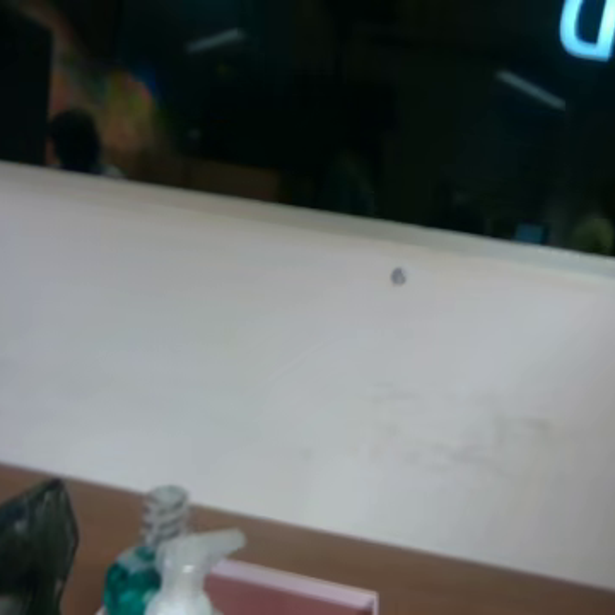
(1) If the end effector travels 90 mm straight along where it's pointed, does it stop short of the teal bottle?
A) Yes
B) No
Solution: A
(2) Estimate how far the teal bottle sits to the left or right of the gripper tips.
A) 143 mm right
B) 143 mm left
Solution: B
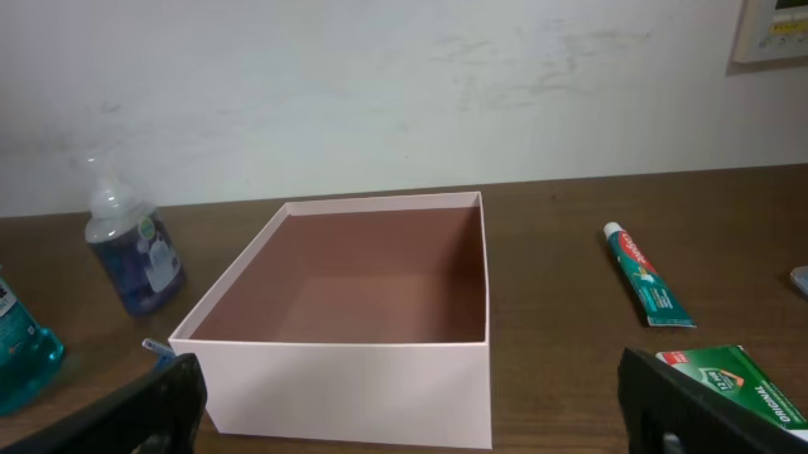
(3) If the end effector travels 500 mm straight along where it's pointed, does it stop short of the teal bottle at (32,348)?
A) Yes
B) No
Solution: B
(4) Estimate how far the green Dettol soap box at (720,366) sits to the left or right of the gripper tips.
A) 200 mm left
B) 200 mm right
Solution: B
